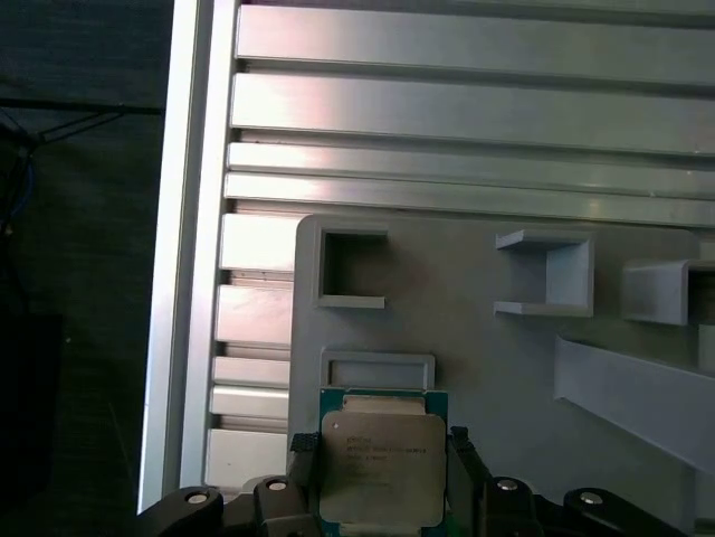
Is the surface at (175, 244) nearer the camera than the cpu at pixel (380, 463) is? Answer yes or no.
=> no
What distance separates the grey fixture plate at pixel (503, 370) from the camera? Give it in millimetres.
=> 236 mm
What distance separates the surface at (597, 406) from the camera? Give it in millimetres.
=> 198 mm
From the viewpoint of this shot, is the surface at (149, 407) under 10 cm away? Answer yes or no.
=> no
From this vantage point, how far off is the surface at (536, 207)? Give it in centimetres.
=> 24.5 cm
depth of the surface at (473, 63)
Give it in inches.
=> 9.7 in
